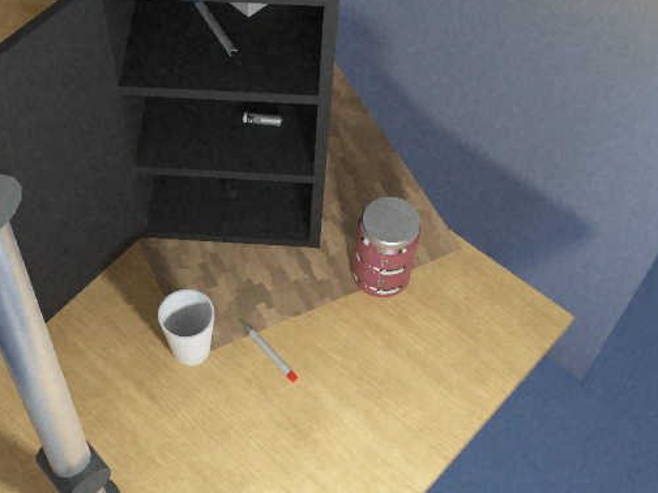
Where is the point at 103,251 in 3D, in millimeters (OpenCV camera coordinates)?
(-311, 6, 1363)

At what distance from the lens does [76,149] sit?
1170 mm

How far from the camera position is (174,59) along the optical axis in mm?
1184

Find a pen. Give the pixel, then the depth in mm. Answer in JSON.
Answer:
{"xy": [270, 354], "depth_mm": 1332}

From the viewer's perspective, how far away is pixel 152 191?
1455mm

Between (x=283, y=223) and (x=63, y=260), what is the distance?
0.325 m

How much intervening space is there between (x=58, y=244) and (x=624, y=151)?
877 mm

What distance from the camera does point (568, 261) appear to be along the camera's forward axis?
186.7 centimetres

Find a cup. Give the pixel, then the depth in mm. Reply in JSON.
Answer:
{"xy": [187, 321], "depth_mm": 1327}

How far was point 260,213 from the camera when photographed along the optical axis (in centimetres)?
144.7

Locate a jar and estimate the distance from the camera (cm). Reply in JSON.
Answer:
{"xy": [385, 247], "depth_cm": 129.1}

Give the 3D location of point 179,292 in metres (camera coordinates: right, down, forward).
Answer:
(-0.192, 0.060, 1.275)

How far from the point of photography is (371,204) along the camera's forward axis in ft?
4.317

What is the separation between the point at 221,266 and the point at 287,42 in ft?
1.177

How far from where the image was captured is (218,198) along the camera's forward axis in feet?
4.781

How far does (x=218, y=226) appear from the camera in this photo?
56.36 inches

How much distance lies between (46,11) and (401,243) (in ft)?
1.740
